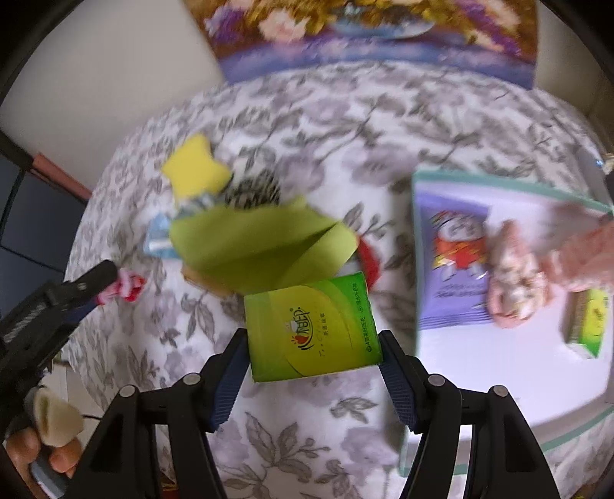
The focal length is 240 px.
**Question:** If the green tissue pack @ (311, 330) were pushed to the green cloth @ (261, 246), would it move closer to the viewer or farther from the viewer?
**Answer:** farther

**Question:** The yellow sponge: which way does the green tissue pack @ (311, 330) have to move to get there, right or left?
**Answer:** left

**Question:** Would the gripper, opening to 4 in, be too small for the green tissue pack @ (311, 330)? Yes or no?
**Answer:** no

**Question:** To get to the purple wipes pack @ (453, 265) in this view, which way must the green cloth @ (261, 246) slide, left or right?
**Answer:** right

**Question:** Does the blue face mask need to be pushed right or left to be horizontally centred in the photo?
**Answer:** right

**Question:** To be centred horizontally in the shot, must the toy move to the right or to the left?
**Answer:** right

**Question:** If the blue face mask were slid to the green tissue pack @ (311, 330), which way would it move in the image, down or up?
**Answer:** down

